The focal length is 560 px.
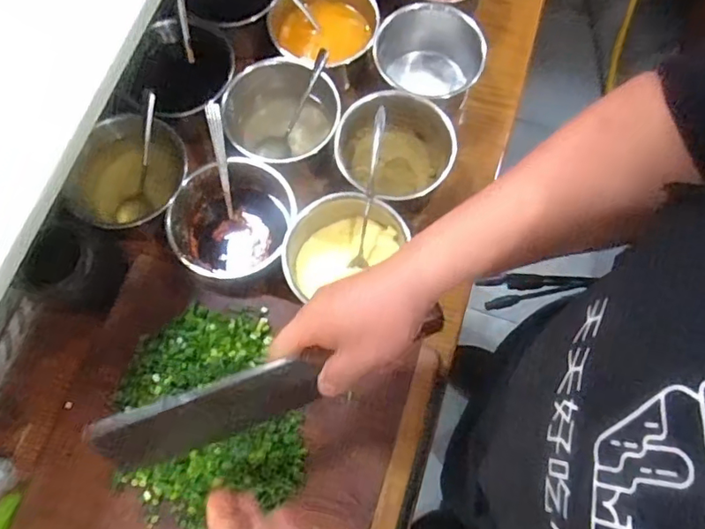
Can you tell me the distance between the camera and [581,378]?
11.18 inches

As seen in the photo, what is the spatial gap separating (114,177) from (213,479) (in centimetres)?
34.8

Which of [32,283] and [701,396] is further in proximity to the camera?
[32,283]

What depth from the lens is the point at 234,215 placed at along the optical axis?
652mm

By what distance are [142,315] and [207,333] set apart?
0.08m

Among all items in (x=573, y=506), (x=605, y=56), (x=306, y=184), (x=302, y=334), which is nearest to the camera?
(x=573, y=506)

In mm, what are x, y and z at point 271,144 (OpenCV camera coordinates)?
(-96, -147, 689)

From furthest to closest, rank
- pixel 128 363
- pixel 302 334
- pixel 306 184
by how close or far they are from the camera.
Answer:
pixel 306 184, pixel 128 363, pixel 302 334

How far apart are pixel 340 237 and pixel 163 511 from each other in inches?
12.78

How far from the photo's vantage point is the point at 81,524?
580 mm

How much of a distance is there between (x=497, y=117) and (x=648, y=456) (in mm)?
561

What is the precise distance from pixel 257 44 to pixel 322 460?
1.643 feet

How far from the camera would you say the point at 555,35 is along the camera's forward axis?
145.5cm

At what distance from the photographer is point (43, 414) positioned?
627mm

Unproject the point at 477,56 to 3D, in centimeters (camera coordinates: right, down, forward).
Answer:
(16.8, -27.8, 72.7)

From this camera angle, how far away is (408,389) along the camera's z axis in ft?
1.92

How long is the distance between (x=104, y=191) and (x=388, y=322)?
1.351ft

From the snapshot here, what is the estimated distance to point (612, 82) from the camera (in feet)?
4.86

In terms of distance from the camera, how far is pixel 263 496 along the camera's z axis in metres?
0.55

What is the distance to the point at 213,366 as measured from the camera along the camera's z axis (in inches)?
22.50

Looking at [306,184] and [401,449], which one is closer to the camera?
[401,449]

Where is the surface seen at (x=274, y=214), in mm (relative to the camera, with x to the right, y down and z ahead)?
(-88, -60, 662)

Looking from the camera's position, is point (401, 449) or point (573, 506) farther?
point (401, 449)
